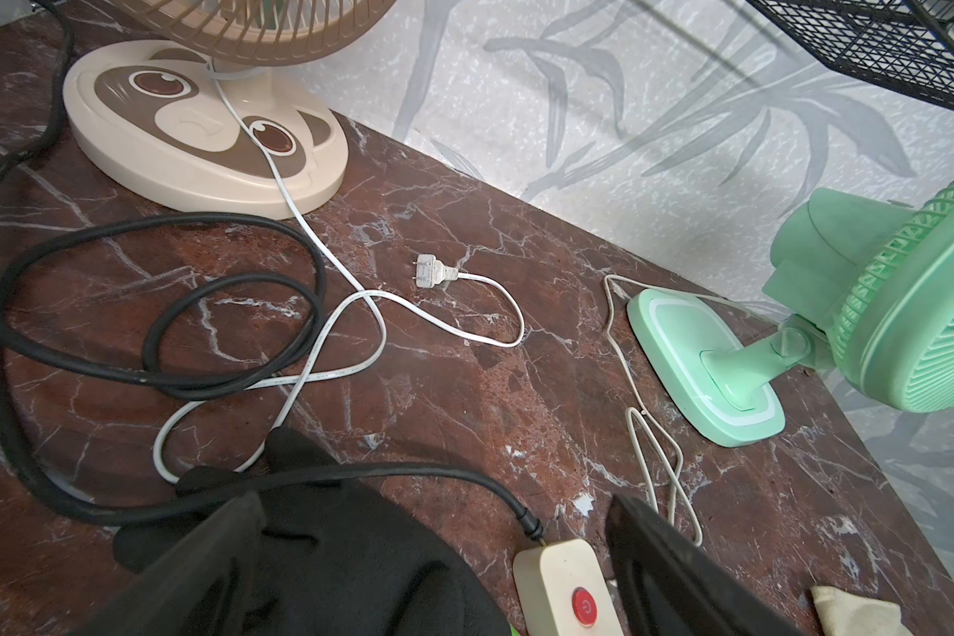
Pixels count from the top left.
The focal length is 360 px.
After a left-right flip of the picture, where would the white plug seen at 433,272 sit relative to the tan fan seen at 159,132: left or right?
Left.

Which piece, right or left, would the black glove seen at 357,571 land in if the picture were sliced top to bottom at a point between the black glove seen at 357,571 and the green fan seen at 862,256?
Left.

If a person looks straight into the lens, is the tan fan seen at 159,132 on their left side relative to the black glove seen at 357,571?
No.

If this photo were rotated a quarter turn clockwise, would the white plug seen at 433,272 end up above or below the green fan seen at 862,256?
Above.

